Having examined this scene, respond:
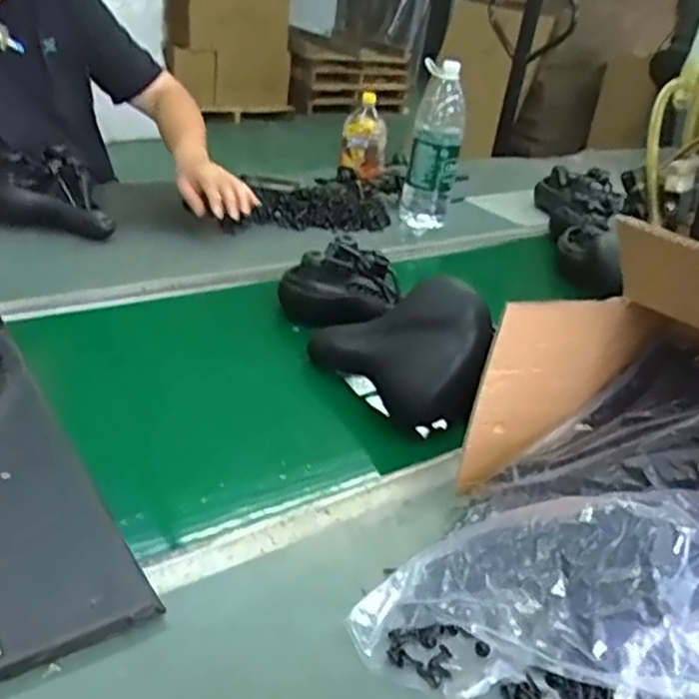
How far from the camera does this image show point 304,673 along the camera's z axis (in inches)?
21.72

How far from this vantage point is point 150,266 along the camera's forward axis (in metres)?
1.235

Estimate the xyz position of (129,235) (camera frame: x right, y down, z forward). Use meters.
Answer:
(-0.398, -0.207, 1.297)

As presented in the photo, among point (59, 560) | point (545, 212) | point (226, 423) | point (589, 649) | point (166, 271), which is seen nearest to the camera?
point (589, 649)

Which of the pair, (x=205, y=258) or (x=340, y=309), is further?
(x=205, y=258)

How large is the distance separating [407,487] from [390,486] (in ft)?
0.060

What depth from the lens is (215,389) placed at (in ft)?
3.374

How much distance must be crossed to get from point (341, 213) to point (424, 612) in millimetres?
1019

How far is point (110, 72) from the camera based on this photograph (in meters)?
1.458

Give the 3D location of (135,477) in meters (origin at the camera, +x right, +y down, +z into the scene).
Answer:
(-0.311, 0.186, 1.041)

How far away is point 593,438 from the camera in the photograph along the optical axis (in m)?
0.712

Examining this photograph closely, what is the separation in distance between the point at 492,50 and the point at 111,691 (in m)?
2.677

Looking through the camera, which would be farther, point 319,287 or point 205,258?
point 205,258

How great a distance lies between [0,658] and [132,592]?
0.338 ft

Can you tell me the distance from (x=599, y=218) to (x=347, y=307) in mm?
669

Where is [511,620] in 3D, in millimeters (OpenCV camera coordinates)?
(114, 190, 502)

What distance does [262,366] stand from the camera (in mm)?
1013

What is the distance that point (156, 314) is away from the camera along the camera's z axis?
1.025m

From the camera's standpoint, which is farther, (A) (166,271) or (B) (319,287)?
(A) (166,271)

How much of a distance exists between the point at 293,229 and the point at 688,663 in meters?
1.082

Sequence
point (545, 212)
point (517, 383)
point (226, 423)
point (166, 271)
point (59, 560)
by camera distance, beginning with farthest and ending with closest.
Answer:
point (545, 212)
point (166, 271)
point (226, 423)
point (517, 383)
point (59, 560)

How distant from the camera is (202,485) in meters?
1.033

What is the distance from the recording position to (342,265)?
1078 millimetres
